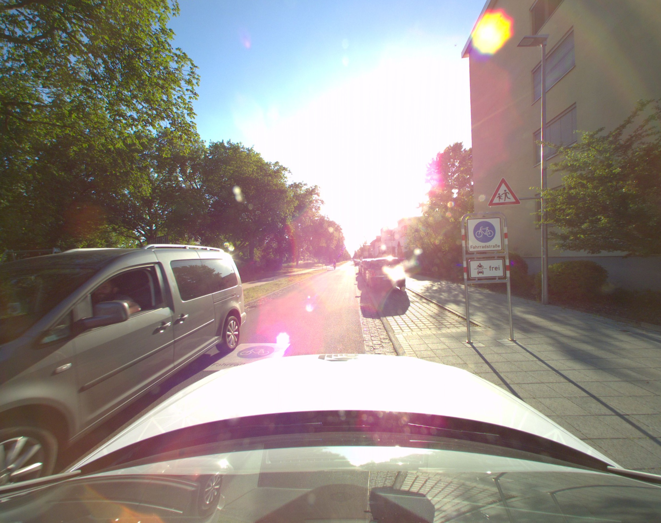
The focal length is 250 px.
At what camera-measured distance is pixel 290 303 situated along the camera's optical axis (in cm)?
963

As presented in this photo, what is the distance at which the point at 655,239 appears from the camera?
5175 mm

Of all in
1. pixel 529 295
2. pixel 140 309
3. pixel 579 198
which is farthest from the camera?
pixel 529 295

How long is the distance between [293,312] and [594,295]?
8.09m

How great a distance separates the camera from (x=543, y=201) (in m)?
6.61

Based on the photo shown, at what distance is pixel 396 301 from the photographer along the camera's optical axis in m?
9.00

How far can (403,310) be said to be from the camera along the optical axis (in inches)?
295

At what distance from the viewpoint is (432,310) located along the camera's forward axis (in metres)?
7.22

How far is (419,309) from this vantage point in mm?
7395

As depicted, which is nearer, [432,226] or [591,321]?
[591,321]

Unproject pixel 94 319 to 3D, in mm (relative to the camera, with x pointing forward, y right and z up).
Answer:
(2141, -2082, -508)

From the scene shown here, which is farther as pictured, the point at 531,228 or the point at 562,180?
the point at 531,228

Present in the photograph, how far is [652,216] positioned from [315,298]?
361 inches

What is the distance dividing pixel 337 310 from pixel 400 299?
2927mm

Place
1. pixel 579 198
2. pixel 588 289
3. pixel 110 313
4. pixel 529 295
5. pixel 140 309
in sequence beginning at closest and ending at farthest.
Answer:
pixel 110 313, pixel 140 309, pixel 579 198, pixel 588 289, pixel 529 295

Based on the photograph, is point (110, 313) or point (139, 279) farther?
point (139, 279)

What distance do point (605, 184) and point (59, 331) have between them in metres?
8.38

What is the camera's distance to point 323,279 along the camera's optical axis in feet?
69.0

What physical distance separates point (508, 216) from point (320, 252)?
6310 centimetres

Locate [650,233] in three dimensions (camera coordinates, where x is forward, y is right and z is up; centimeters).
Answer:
(493, 629, 52)

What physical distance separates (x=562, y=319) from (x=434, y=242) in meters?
14.8

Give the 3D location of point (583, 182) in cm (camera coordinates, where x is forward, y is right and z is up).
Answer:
(557, 560, 171)

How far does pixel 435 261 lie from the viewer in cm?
2334
